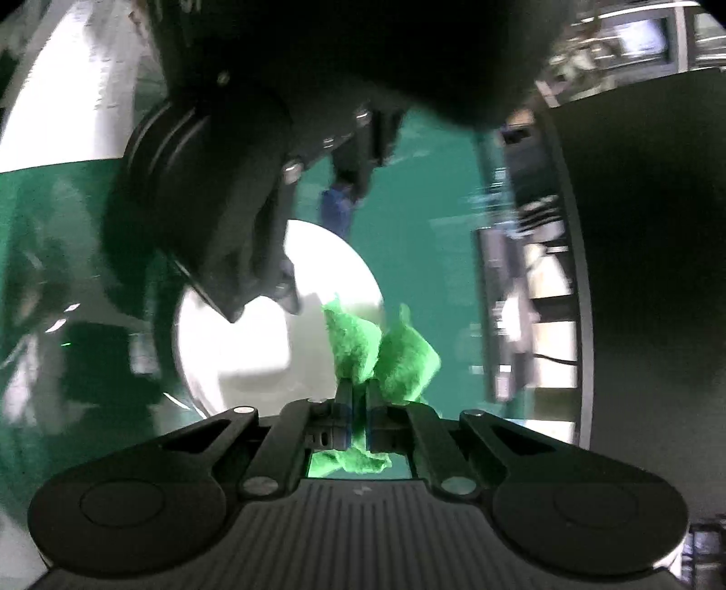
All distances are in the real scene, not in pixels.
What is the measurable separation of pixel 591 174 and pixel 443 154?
0.195 metres

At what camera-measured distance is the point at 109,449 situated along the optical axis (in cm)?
12.0

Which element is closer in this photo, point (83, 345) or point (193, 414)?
point (83, 345)

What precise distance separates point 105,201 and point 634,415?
515 mm

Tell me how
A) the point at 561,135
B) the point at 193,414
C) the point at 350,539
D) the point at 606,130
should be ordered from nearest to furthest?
1. the point at 350,539
2. the point at 193,414
3. the point at 606,130
4. the point at 561,135

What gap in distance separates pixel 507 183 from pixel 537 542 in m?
0.560

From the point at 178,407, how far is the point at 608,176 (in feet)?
1.556

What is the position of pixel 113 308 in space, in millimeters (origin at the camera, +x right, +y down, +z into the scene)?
(-120, -1, 130)

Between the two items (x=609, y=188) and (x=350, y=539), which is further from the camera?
(x=609, y=188)

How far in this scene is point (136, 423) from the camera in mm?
132

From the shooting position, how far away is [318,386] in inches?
7.11

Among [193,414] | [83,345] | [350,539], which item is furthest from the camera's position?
[193,414]

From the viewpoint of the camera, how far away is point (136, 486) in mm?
46

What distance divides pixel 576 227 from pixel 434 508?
1.346 feet

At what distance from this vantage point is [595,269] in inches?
12.98

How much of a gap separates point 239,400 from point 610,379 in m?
0.394

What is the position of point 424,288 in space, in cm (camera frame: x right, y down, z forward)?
(5.7, -1.9, 29.9)

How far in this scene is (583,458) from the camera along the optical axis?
5.7 centimetres

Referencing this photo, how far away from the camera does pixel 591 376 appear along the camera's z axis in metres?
0.334

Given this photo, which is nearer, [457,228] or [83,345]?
[83,345]

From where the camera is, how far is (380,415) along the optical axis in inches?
4.03

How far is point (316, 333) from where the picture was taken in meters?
0.179

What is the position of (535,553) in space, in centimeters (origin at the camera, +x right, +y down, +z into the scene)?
(2.5, 3.5, 3.4)
